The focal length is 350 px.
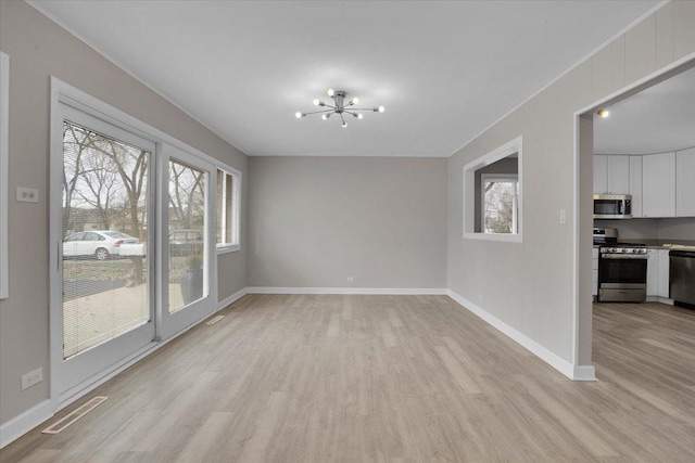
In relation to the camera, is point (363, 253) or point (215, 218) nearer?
point (215, 218)

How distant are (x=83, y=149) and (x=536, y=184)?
397cm

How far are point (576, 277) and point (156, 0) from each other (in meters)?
3.56

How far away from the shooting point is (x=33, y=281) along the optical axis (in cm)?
216

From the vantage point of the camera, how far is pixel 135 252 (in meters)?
3.32

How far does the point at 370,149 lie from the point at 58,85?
4420mm

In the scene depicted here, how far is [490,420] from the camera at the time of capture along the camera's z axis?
226 cm

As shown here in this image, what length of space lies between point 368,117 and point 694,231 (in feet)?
19.2

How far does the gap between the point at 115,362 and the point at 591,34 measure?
4437 millimetres

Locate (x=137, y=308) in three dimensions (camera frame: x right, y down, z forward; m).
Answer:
(-2.00, 0.73, 3.37)

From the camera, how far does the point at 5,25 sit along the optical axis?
1961mm

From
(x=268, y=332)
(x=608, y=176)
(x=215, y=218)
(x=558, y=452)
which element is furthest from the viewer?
(x=608, y=176)

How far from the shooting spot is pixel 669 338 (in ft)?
13.0

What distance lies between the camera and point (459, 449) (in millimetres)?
1957

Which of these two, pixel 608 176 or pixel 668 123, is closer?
pixel 668 123

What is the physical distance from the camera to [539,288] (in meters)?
3.45

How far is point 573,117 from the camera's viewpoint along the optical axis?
9.58 feet

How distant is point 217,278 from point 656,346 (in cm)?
537

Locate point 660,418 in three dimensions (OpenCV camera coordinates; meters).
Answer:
(2.03, 1.21, 2.29)

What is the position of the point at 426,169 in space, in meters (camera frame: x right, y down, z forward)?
(1.47, -1.16, 6.62)

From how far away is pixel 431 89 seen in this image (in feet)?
11.2

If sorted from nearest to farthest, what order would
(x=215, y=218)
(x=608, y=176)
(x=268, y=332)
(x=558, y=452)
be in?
(x=558, y=452) → (x=268, y=332) → (x=215, y=218) → (x=608, y=176)

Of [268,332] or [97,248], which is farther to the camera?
[268,332]
